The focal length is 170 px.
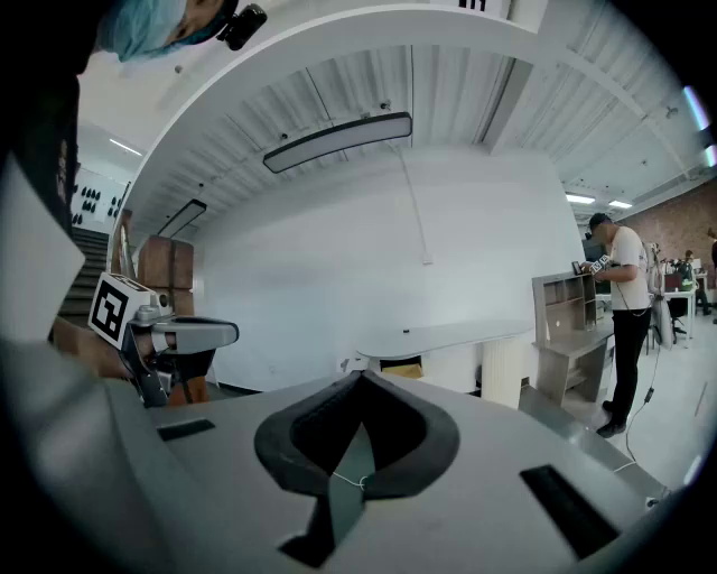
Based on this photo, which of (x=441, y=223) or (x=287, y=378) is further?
(x=287, y=378)

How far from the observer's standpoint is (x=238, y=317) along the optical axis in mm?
1802

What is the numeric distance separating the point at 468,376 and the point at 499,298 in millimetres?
742

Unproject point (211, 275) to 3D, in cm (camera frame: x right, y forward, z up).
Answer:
(-204.6, 196.0, 14.2)

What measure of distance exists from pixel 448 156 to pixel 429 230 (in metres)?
0.876

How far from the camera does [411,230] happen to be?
4.616 feet

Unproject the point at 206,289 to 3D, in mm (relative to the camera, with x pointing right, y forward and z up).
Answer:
(-2156, 1976, -65)

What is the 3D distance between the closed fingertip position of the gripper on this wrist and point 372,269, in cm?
138.5

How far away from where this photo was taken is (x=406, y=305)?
4.575ft

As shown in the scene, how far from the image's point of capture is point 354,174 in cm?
154.7

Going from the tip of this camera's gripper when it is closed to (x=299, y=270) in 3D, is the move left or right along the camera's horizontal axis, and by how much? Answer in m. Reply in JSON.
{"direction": "left", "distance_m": 0.553}

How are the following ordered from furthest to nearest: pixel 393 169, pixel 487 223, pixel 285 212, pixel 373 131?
1. pixel 285 212
2. pixel 393 169
3. pixel 487 223
4. pixel 373 131

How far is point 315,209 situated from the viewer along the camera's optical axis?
5.317 ft

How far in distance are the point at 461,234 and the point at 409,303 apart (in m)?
0.757

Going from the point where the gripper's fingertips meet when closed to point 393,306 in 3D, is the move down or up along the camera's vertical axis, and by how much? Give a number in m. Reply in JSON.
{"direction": "down", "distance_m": 0.129}

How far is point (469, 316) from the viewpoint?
127.0 centimetres

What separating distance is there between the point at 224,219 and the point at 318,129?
1.780 metres

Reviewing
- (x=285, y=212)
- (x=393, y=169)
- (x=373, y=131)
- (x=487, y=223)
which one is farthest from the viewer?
(x=285, y=212)

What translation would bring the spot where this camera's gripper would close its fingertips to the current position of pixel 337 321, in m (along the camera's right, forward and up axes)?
(-0.162, 1.415, -0.276)

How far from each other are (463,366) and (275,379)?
6.347 feet

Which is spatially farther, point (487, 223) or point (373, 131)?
point (487, 223)

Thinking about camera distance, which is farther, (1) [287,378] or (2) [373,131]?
(1) [287,378]

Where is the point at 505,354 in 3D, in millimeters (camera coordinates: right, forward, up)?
(926, 803, -431)

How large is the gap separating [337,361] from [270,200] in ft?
6.382

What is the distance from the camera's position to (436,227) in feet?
4.462

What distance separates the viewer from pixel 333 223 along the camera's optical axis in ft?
5.150

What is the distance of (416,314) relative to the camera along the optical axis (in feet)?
4.505
